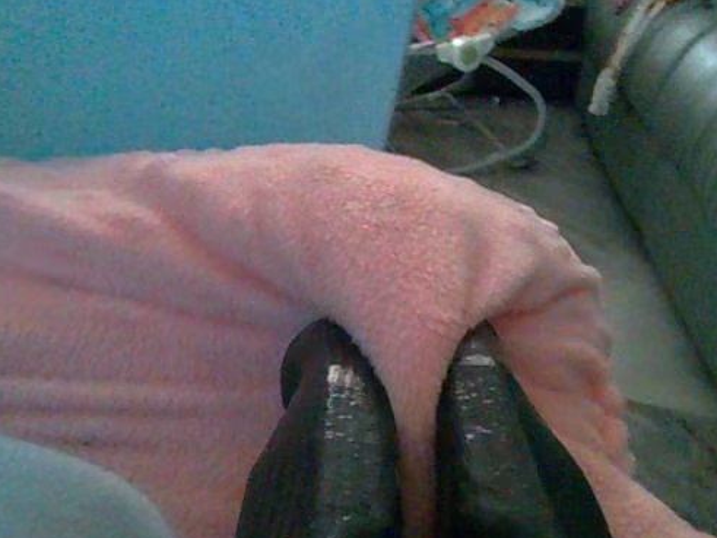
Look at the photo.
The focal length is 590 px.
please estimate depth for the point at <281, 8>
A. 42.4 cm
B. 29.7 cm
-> B
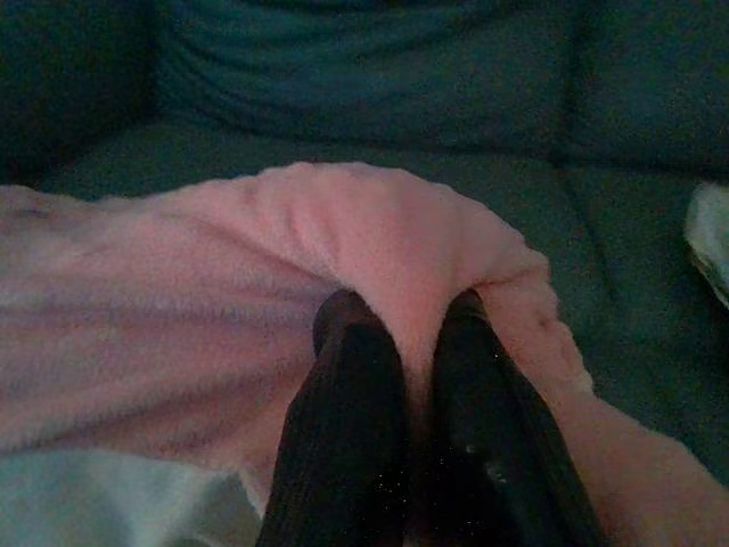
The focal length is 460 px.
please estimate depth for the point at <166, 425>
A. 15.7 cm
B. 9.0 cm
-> B
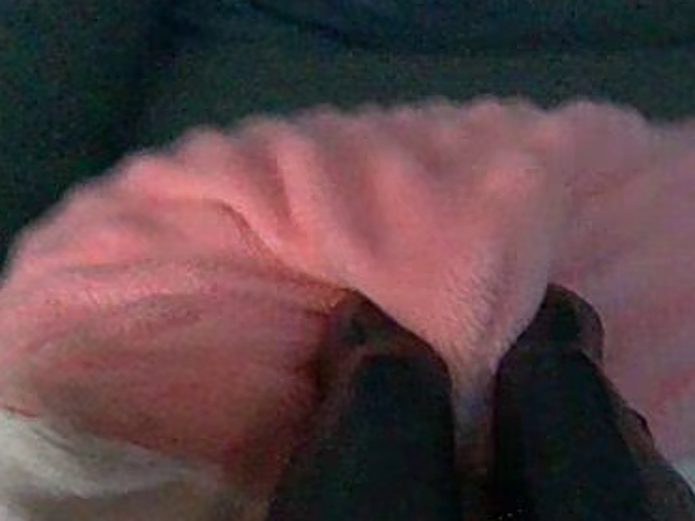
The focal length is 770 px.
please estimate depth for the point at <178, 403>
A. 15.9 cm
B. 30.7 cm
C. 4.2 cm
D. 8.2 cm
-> D
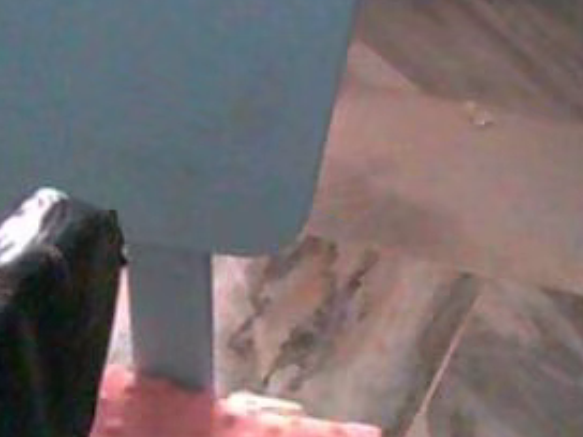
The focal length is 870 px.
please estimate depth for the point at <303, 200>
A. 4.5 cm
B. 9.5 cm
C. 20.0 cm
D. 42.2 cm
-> D
